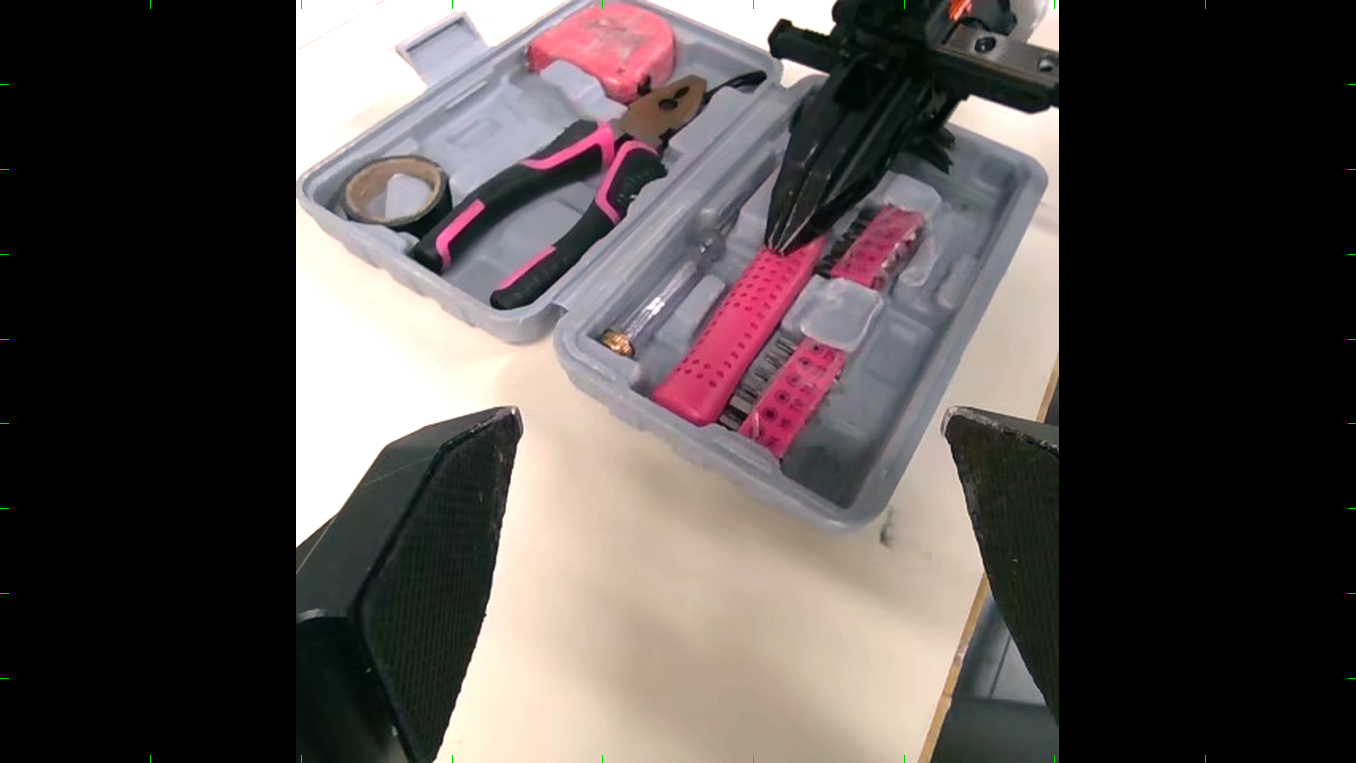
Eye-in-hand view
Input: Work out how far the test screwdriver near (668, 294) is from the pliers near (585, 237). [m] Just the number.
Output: 0.040
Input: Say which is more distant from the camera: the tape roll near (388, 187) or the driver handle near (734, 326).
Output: tape roll
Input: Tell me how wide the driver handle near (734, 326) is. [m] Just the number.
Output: 0.021
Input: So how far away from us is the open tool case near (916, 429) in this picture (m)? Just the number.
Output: 0.200
